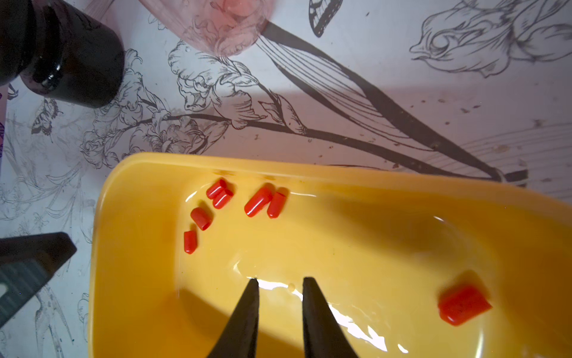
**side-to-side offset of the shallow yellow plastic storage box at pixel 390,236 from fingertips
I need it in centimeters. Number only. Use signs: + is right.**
6.7

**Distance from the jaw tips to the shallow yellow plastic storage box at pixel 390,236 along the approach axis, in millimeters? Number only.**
33

